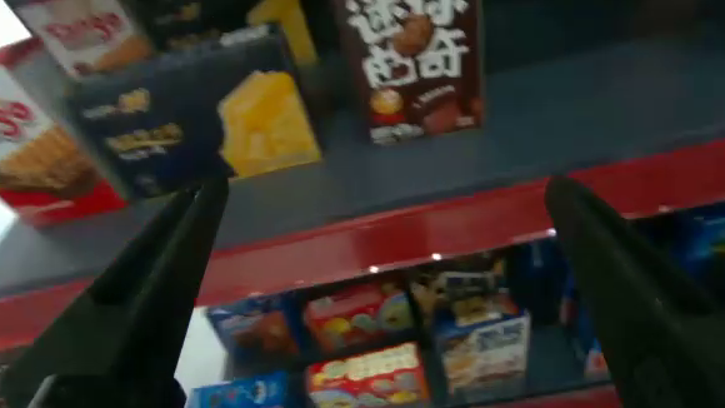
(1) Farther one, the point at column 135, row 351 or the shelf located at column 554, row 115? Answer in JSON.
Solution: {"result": "shelf located at column 554, row 115"}
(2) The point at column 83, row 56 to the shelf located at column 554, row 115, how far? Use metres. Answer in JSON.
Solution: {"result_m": 0.473}
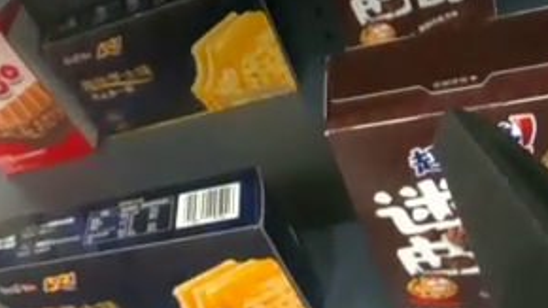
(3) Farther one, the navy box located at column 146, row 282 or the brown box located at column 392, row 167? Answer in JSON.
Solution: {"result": "navy box"}
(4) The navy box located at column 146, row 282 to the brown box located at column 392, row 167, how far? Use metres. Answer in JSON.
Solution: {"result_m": 0.137}
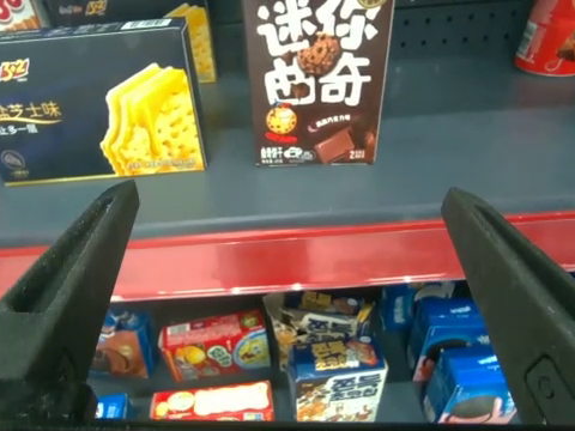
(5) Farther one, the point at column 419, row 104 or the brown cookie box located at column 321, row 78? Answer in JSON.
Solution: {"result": "point at column 419, row 104"}
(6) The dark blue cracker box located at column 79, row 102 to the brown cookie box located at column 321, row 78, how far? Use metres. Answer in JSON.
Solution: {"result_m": 0.167}
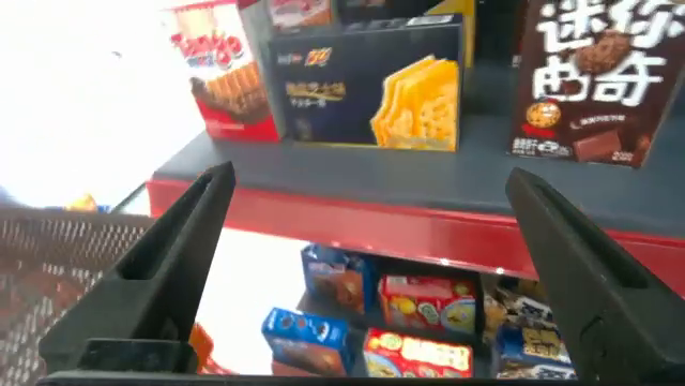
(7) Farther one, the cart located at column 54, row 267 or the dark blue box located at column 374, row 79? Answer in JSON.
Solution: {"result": "cart"}
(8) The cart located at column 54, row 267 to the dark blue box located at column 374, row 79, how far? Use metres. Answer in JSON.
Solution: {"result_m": 0.482}
